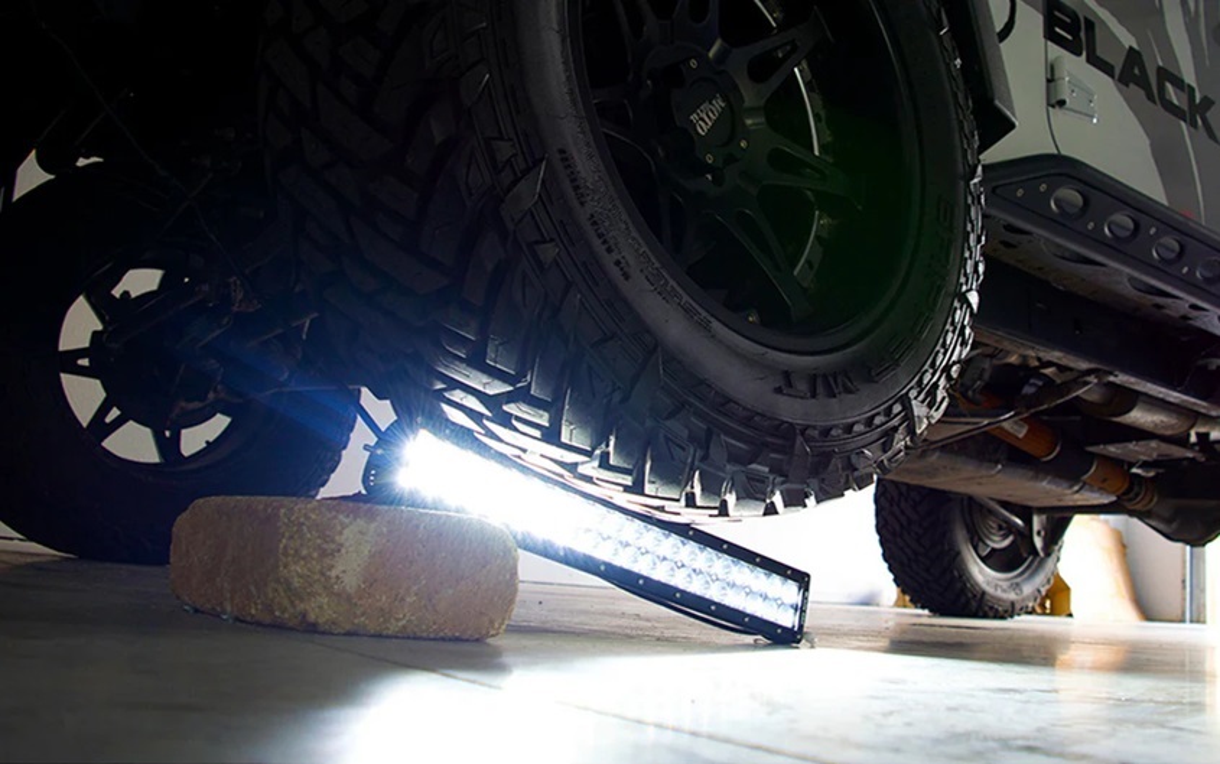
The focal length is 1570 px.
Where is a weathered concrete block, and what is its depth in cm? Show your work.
Position in the image: (344, 569)
Endpoints: (171, 552), (514, 584)
Size in the image = √((514 - 171)² + (584 - 552)²) = 344 px
Actual size ≈ 37.1 cm
Distance = focal length × actual size / size in the image = 1570 × 37.1 / 344 = 169.3 cm
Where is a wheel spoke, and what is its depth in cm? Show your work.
Position in the image: (770, 260)
Endpoints: (737, 210), (807, 317)
Size in the image = √((807 - 737)² + (317 - 210)²) = 128 px
Actual size ≈ 15.7 cm
Distance = focal length × actual size / size in the image = 1570 × 15.7 / 128 = 192.6 cm
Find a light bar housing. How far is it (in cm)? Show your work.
Position in the image: (595, 537)
Endpoints: (374, 451), (803, 615)
Size in the image = √((803 - 374)² + (615 - 451)²) = 459 px
Actual size ≈ 56.4 cm
Distance = focal length × actual size / size in the image = 1570 × 56.4 / 459 = 192.9 cm
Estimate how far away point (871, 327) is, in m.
1.880
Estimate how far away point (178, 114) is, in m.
2.057
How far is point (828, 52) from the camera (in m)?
2.008
